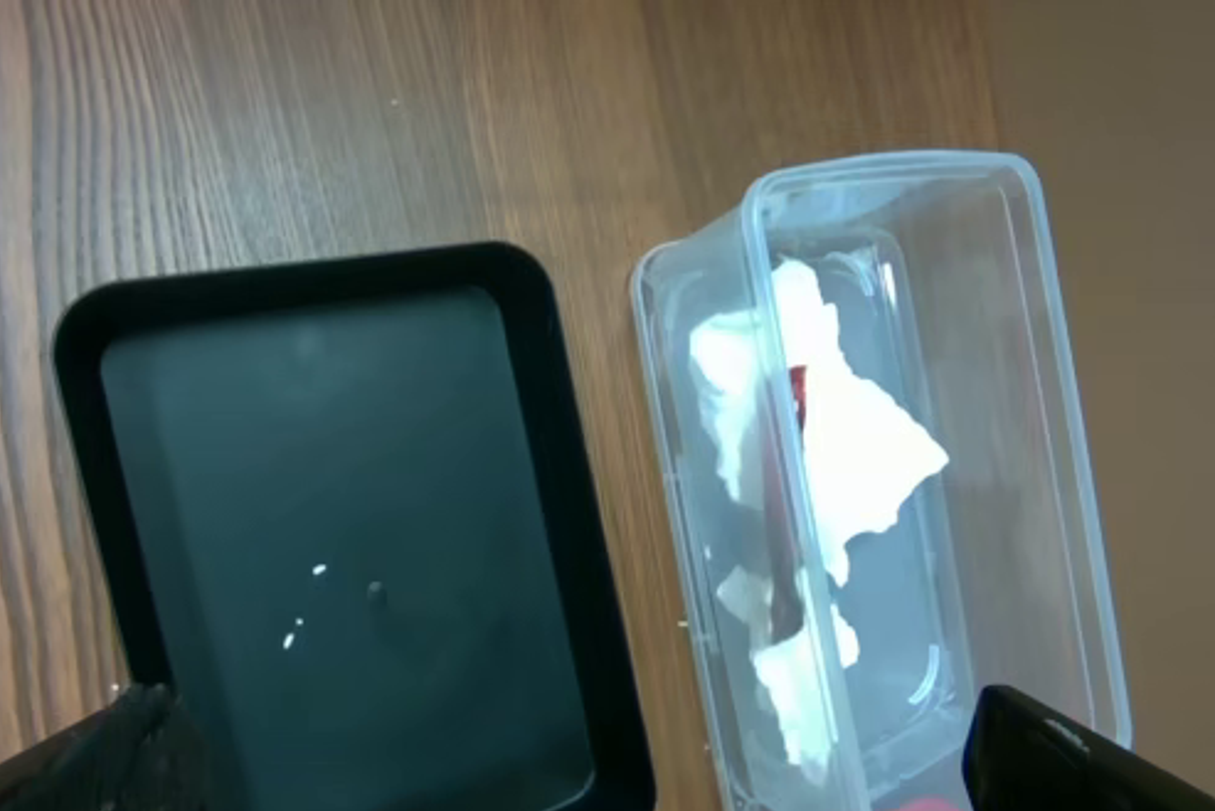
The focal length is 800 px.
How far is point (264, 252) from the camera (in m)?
0.33
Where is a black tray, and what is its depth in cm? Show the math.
Pixel: (324, 415)
Edge pixels: (120, 628), (600, 527)
Apparent size = sqrt((600 - 120)^2 + (628 - 527)^2) = 491 px
Actual size ≈ 19.9 cm
Distance = focal length * actual size / apparent size = 800 * 19.9 / 491 = 32.4 cm
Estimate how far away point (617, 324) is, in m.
0.41
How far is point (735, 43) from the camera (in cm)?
44.8
